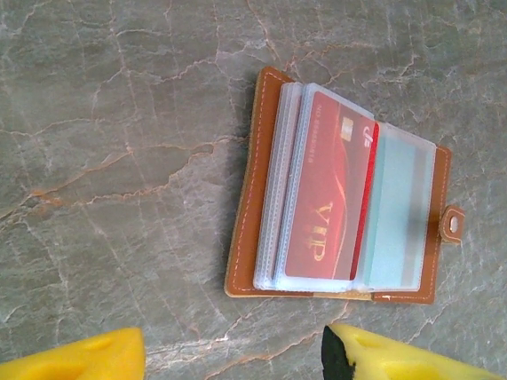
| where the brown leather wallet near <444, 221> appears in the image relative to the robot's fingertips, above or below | above |
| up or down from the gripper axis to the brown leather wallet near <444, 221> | down |
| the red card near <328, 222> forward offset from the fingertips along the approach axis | 8.2 cm |
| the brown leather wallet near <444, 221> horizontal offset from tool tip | 12.4 cm to the right |
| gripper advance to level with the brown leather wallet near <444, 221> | 11.4 cm |
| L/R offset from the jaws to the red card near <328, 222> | 4.6 cm to the right |
